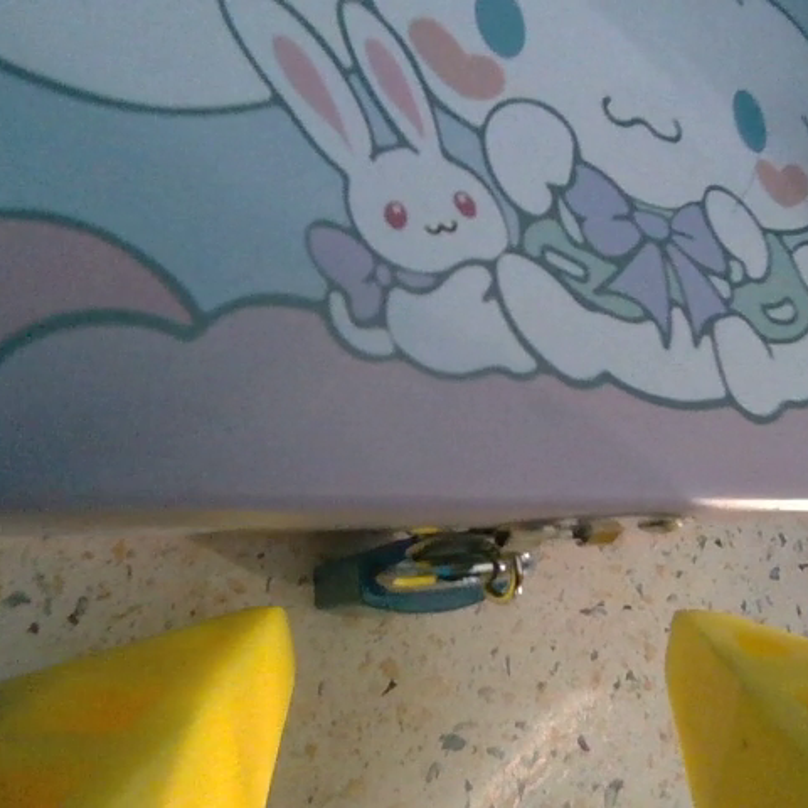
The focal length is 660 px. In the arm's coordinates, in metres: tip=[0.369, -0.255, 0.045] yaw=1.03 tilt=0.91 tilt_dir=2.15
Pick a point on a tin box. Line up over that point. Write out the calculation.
Tin box: pixel (186, 406)
Where the gripper would land: (397, 637)
Offset right in the image ≈ -0.046 m
Offset up in the image ≈ 0.016 m
Image right, in the arm's axes = (cos(yaw), sin(yaw)) = (cos(1.03), sin(1.03)) = (0.515, 0.857)
Image up, in the arm's axes = (-sin(yaw), cos(yaw)) = (-0.857, 0.515)
Move = offset right · image right + offset up · image up = -0.046 · (0.515, 0.857) + 0.016 · (-0.857, 0.515) = (-0.037, -0.031) m
Target = tip + move = (0.369, -0.255) + (-0.037, -0.031) = (0.332, -0.286) m
Distance to move = √((-0.037)² + (-0.031)²) = 0.048 m
Lined up already (within 0.02 m)? 0.048 ≥ 0.02, so no
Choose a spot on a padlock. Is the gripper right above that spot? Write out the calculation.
Padlock: pixel (423, 574)
Where the gripper would land: (397, 637)
Offset right in the image ≈ -0.012 m (as if seen from straight overhead; perspective puts the point's pixel right of the landing spot)
Offset up in the image ≈ 0.009 m
Image right, in the arm's axes = (cos(yaw), sin(yaw)) = (cos(1.03), sin(1.03)) = (0.515, 0.857)
Image up, in the arm's axes = (-sin(yaw), cos(yaw)) = (-0.857, 0.515)
Move = offset right · image right + offset up · image up = -0.012 · (0.515, 0.857) + 0.009 · (-0.857, 0.515) = (-0.014, -0.006) m
Target = tip + move = (0.369, -0.255) + (-0.014, -0.006) = (0.355, -0.261) m
Distance to move = √((-0.014)² + (-0.006)²) = 0.015 m
Lined up (within 0.02 m)? 0.015 < 0.02, so yes
